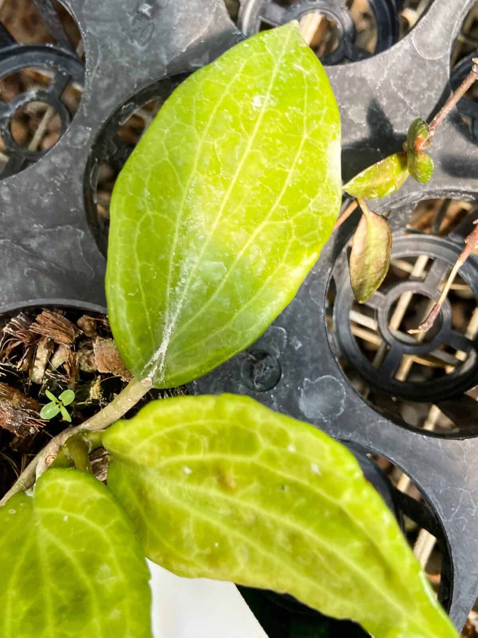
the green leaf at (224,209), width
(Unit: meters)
0.051 metres

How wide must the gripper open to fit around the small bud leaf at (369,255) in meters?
0.012 metres

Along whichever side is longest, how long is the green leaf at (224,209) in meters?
0.092 metres

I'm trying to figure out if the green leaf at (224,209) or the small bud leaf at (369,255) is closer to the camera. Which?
The green leaf

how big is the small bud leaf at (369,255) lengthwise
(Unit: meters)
0.028 metres

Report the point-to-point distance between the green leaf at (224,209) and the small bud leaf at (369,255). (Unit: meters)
0.064 metres

